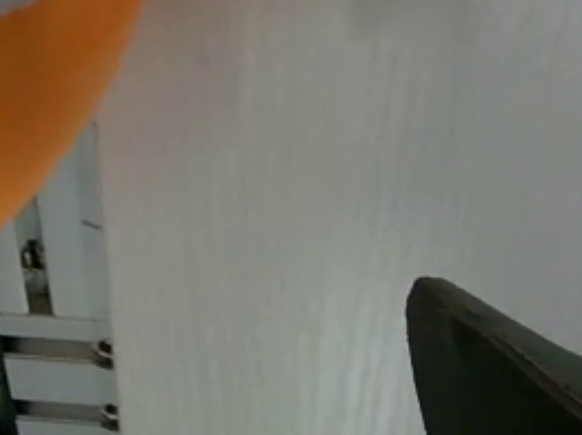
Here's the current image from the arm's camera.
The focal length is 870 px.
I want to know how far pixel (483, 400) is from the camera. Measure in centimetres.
11.8 centimeters
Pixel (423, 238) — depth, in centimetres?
22.2 centimeters
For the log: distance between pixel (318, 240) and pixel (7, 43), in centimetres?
10.7 centimeters
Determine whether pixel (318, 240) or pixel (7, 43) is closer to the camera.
Pixel (7, 43)
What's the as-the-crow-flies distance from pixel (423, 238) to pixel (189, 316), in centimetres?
6.6 centimeters
